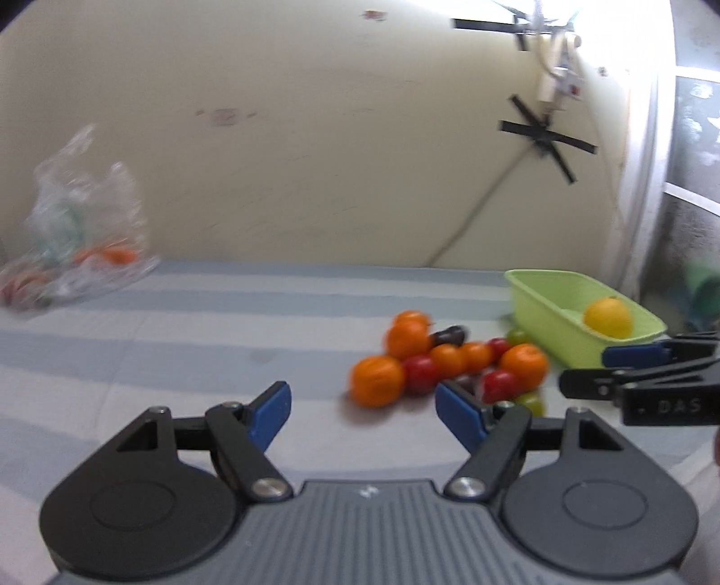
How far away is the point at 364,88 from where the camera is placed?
0.383 meters

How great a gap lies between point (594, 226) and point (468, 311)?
0.391 metres

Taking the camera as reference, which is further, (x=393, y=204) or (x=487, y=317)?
(x=393, y=204)

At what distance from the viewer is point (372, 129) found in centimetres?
41.4

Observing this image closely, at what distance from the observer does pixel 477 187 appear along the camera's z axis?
1.562 feet

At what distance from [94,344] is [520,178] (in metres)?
0.623

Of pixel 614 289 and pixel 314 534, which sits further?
pixel 614 289

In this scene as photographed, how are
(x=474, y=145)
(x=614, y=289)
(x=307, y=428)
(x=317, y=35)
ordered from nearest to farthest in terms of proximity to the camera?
(x=307, y=428), (x=317, y=35), (x=474, y=145), (x=614, y=289)

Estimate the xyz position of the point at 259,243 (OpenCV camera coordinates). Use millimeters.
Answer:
(-153, -98, 469)

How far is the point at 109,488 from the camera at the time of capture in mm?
47

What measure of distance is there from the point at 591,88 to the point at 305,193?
54.5cm

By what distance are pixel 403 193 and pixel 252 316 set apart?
27.7cm

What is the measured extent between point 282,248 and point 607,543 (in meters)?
0.491

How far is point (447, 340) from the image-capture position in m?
0.284

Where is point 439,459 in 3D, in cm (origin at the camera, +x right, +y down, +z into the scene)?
(5.0, 9.9, 20.5)

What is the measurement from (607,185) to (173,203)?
0.764 metres

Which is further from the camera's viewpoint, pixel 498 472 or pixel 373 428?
pixel 373 428

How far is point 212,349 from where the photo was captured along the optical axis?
28.6cm

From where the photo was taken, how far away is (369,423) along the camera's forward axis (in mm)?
230

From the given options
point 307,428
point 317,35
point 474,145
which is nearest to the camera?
point 307,428

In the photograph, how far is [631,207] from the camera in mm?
499

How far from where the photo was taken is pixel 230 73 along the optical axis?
0.344 metres

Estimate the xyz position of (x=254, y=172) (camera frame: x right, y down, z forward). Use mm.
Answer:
(-151, -189, 418)
